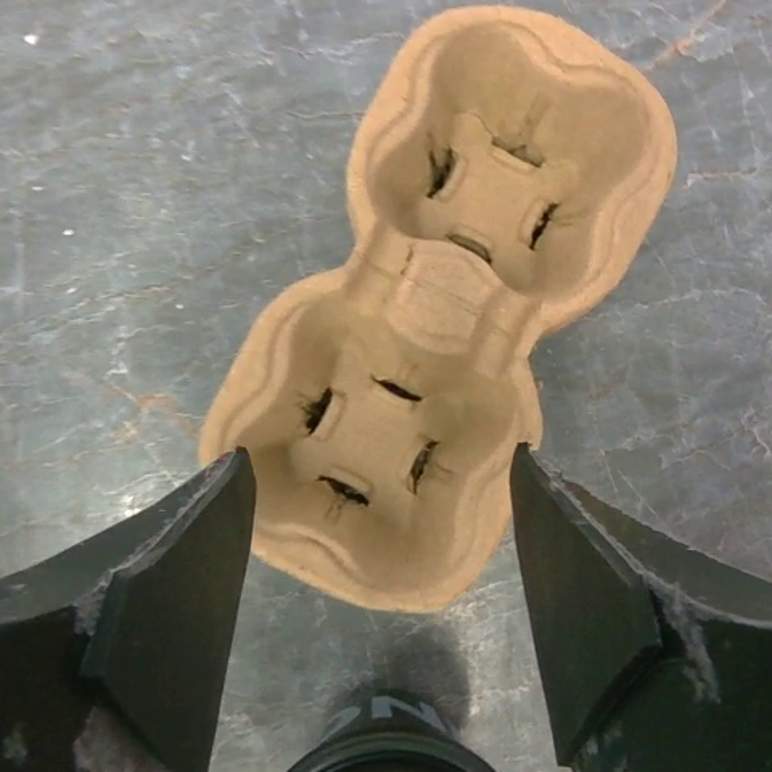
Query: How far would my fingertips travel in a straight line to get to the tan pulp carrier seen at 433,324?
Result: 9.6 cm
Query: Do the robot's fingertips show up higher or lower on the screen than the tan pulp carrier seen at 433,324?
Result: lower
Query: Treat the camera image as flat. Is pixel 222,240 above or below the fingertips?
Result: above
